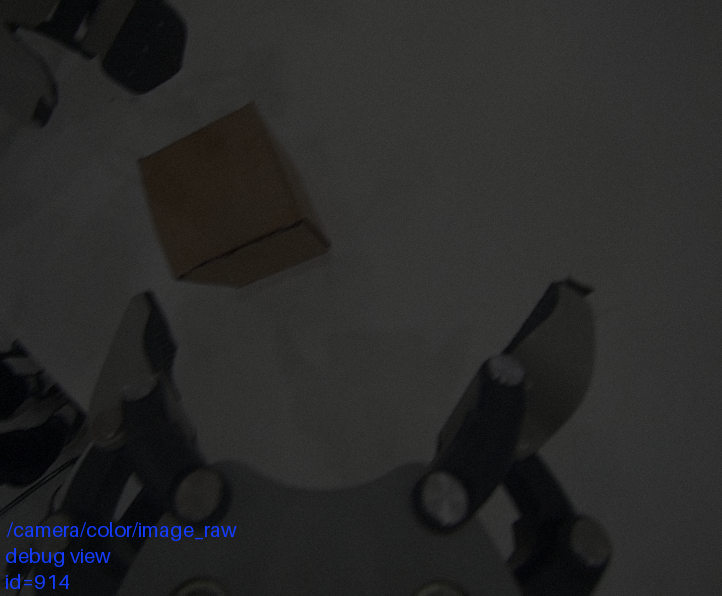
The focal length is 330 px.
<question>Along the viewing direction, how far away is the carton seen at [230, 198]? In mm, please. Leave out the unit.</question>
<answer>173</answer>
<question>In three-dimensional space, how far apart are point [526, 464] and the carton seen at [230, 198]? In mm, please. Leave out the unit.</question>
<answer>174</answer>
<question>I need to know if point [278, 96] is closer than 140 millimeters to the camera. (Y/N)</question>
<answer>N</answer>
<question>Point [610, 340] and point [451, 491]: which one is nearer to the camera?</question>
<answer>point [451, 491]</answer>
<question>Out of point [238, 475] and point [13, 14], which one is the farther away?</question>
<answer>point [13, 14]</answer>
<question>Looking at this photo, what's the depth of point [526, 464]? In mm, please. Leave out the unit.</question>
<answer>84</answer>
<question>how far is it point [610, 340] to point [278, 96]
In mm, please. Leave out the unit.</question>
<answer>317</answer>
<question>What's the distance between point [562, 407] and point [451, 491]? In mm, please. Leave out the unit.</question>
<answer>36</answer>
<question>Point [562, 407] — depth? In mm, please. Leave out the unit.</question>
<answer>78</answer>
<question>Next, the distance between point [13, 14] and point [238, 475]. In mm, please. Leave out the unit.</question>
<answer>228</answer>
